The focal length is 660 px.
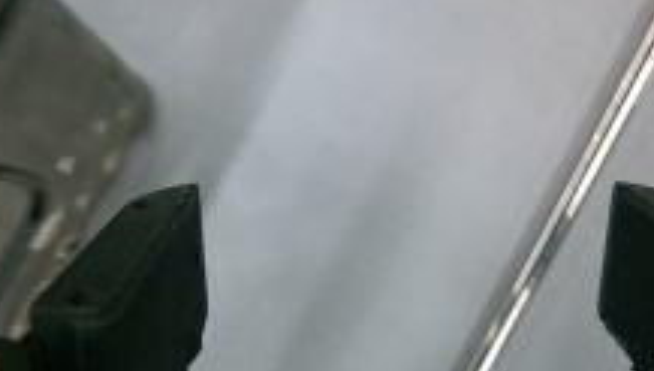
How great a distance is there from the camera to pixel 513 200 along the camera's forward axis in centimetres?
16.9

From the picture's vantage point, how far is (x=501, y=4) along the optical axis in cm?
17.6

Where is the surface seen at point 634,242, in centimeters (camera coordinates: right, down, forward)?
(4.4, 0.8, 9.1)

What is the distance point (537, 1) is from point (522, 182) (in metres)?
0.050

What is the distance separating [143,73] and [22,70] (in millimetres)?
69

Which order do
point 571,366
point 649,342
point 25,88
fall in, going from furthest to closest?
1. point 571,366
2. point 25,88
3. point 649,342

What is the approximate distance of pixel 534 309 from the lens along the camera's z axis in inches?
6.52

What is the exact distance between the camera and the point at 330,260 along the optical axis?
170 millimetres

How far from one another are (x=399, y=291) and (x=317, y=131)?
0.047 m

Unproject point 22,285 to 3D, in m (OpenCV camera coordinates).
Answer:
(-0.068, 0.022, 0.149)

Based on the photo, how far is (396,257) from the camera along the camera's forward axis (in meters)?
0.169

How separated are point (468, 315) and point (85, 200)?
0.325ft

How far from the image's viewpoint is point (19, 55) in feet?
0.352

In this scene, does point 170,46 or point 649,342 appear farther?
point 170,46

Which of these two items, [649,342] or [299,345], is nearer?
[649,342]

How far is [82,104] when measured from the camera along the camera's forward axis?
13.8 cm

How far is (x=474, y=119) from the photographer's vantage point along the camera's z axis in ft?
0.566

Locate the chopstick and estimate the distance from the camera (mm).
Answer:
[556,227], 168 mm
